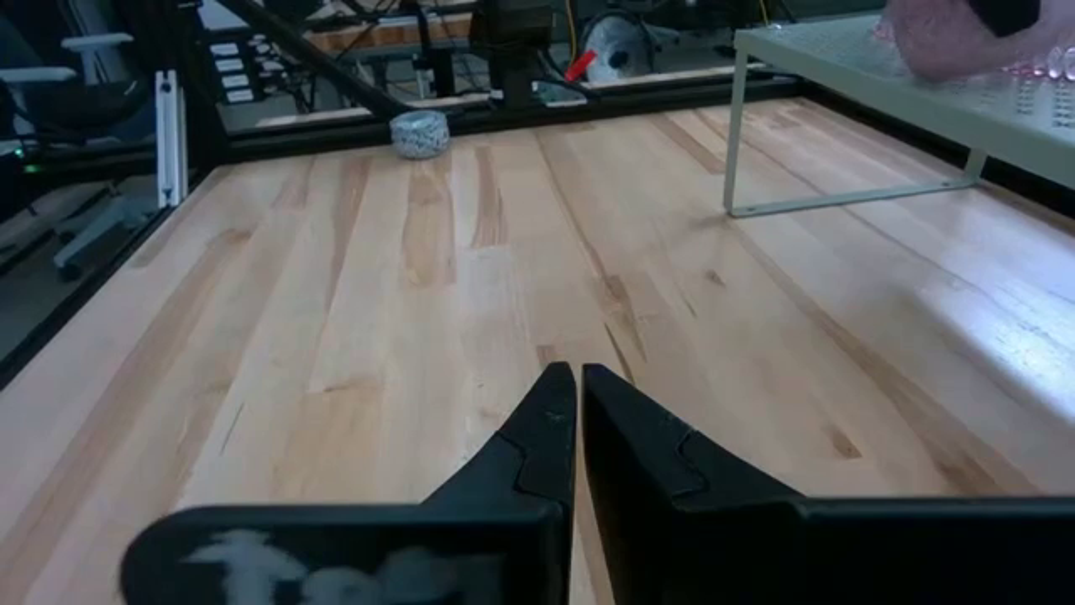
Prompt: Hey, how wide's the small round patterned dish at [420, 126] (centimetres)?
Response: That'd be about 5.9 centimetres.

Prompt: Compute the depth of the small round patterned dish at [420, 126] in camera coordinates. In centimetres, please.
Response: Estimated at 58.6 centimetres.

